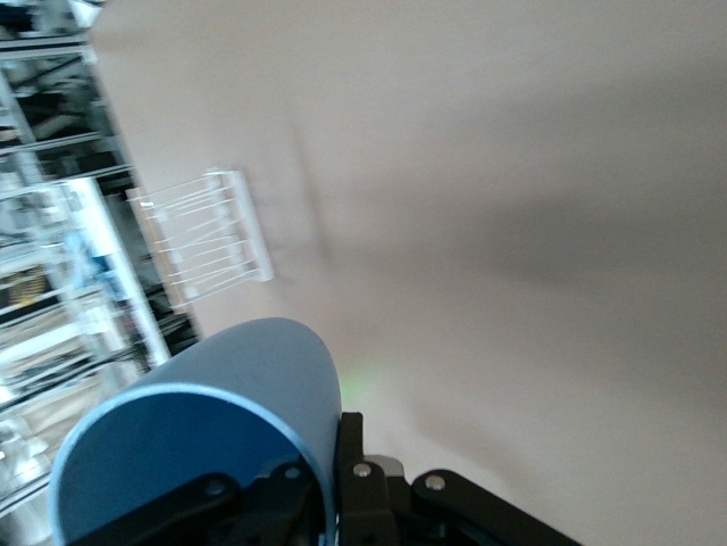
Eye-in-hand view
**Question:** Identify the one closer to the camera: the point at x=662, y=262 or the point at x=242, y=187.
**Answer:** The point at x=662, y=262.

**Question:** I want the one farther from the camera, the point at x=432, y=463 or the point at x=688, y=259.
**Answer:** The point at x=432, y=463.

**Question:** camera to the point at x=295, y=502 distance pls
Give it in inches. A rough figure will do.
**Answer:** 4 inches.

**Question:** Need depth of the point at x=400, y=124 from the camera. Give it in inches. A rough figure will do.
**Answer:** 19 inches.

